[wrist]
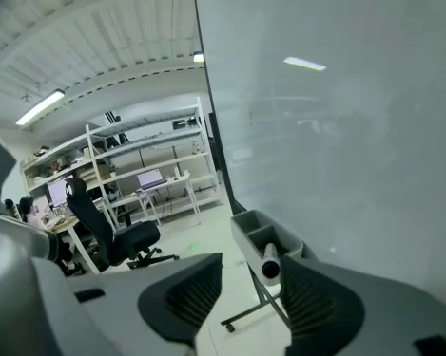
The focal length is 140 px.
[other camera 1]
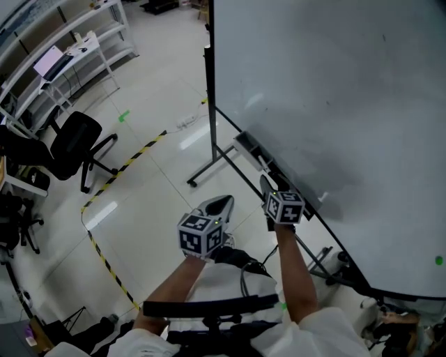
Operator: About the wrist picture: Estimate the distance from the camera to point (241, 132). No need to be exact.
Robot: 298 millimetres
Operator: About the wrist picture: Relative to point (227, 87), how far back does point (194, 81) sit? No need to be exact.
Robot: 2597 millimetres
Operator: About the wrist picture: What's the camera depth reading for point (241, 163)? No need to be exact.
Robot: 352 millimetres
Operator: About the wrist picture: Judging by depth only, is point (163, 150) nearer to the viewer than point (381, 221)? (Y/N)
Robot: N
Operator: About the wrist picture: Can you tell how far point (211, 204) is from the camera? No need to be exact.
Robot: 2992 millimetres
